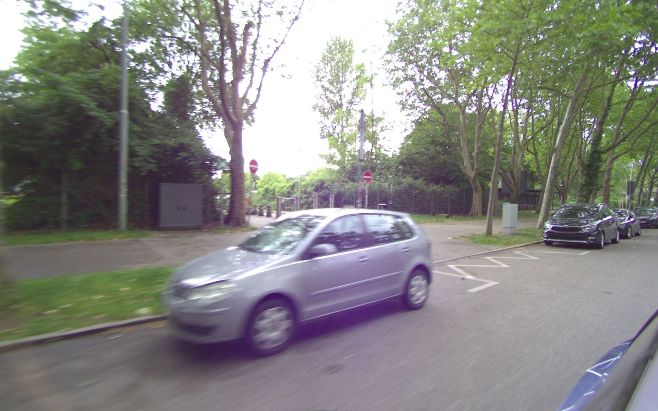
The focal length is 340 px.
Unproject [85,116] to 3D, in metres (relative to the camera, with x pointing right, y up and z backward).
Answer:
(-8.26, 2.83, -11.74)

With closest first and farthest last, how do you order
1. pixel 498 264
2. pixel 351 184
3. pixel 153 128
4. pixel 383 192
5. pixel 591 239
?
pixel 498 264 < pixel 591 239 < pixel 153 128 < pixel 383 192 < pixel 351 184

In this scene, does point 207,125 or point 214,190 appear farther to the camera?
point 207,125

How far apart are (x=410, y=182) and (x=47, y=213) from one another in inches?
816

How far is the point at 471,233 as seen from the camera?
15.0 metres

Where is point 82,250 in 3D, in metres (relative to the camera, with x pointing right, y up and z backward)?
(-5.96, -1.15, -8.36)

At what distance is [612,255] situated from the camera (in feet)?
32.8

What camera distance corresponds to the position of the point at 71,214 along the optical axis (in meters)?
11.6

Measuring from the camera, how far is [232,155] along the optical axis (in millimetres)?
14081

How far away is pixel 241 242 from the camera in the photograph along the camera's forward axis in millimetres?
4736

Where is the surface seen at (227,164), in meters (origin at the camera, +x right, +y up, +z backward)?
(-3.85, 1.39, -13.41)

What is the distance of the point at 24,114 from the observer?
10.4 metres

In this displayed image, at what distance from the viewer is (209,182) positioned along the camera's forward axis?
15.1 meters

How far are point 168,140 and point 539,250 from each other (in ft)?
43.7

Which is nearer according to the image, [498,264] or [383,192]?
[498,264]

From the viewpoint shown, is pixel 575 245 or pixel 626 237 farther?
pixel 626 237

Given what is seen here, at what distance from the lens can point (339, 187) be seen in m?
26.3

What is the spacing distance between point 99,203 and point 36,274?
265 inches

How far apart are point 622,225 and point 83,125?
69.7 ft

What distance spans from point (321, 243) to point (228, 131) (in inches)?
439

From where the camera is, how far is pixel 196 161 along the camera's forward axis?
41.0 feet

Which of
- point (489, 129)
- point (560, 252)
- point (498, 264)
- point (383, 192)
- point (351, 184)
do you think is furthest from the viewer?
point (489, 129)

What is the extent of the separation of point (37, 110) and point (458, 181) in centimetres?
3191
